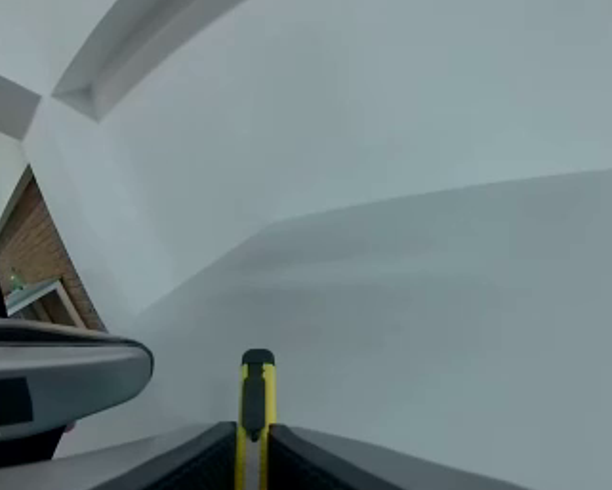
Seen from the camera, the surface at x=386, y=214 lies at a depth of 56 cm.
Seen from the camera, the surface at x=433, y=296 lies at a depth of 26 cm.
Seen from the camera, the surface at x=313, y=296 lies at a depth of 33 cm.
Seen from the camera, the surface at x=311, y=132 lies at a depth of 68 cm.
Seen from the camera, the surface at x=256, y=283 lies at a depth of 42 cm.
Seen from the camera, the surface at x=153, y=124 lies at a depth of 85 cm.
